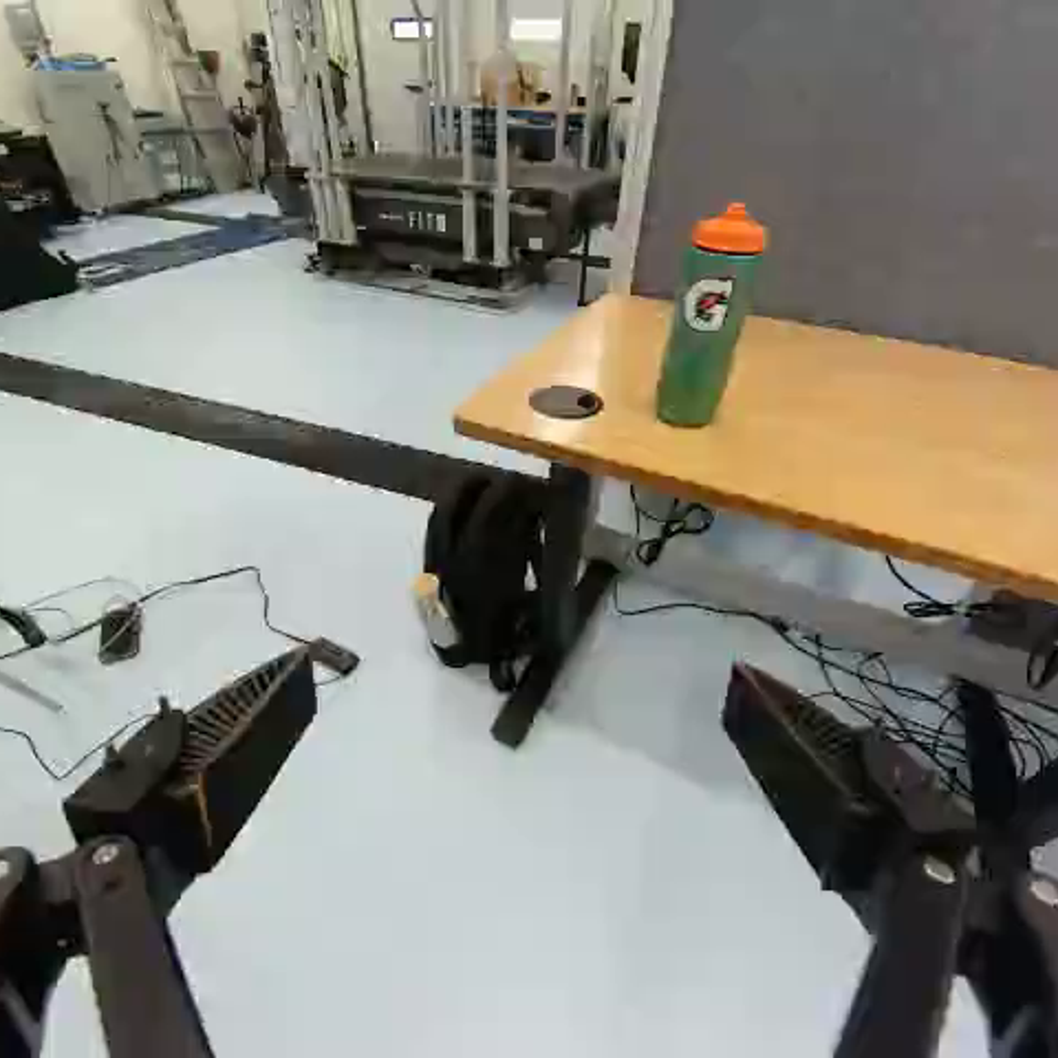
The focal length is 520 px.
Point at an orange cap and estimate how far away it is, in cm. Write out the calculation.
Location: (730, 232)
Edges: (695, 228), (763, 228)
Apparent span = 763 - 695 = 68 px
True span ≈ 6.4 cm
Distance = focal length · true span / apparent span = 520 · 6.4 / 68 = 48.9 cm
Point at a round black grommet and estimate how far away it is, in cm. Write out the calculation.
Location: (565, 402)
Edges: (530, 403), (602, 403)
Apparent span = 602 - 530 = 72 px
True span ≈ 9.3 cm
Distance = focal length · true span / apparent span = 520 · 9.3 / 72 = 67.2 cm
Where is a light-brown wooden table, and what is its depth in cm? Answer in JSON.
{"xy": [895, 422], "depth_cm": 65.4}
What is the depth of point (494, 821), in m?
0.99
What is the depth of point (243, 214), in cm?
496.7
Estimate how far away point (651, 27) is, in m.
0.84
